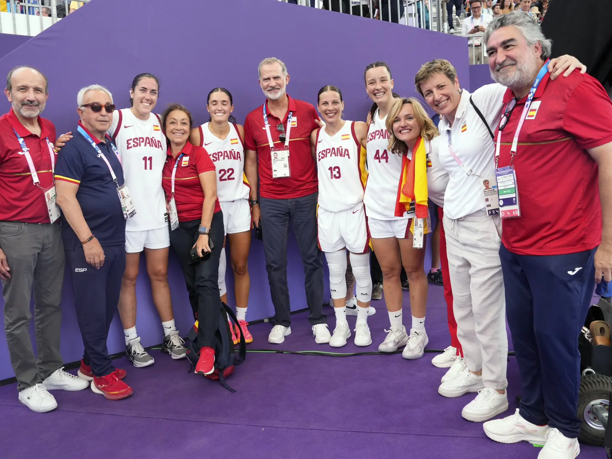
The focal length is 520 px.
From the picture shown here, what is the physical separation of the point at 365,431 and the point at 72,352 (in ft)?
6.84

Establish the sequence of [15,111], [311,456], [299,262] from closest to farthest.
[311,456] → [15,111] → [299,262]

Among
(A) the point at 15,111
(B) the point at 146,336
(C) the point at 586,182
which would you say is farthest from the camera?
(B) the point at 146,336

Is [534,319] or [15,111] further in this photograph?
[15,111]

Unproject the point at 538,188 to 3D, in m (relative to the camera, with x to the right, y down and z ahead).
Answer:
(0.86, -0.15, 1.93)

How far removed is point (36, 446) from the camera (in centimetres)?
245

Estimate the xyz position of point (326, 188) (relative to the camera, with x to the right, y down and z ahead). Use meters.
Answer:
(0.14, -0.29, 3.59)

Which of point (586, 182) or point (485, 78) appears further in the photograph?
point (485, 78)

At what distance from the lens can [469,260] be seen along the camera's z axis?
246 centimetres

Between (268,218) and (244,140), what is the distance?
24.6 inches

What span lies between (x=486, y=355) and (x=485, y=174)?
885mm

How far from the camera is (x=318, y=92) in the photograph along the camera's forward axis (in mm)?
4033

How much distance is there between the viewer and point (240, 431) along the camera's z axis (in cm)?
250

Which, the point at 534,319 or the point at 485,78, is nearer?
the point at 534,319

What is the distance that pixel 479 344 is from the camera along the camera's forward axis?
272cm

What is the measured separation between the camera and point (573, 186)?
1.87 meters

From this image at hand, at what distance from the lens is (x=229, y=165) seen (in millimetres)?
3691

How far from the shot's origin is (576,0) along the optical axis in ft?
9.70

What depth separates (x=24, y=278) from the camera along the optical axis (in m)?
2.80

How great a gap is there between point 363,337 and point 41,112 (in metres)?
2.46

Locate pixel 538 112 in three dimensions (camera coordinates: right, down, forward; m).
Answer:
(0.84, -0.43, 1.89)

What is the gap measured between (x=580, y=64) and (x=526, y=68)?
0.18 metres

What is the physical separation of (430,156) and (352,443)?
156 centimetres
